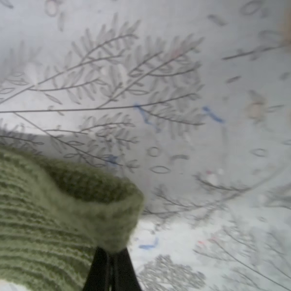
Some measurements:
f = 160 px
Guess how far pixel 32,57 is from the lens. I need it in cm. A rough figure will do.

7 centimeters.

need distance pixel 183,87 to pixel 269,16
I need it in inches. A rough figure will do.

2 inches.

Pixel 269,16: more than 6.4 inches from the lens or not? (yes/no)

No.

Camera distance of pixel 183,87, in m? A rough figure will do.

0.09 meters.

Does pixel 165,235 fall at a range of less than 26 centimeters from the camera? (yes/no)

Yes.

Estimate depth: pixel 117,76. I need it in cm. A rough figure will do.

8 centimeters.

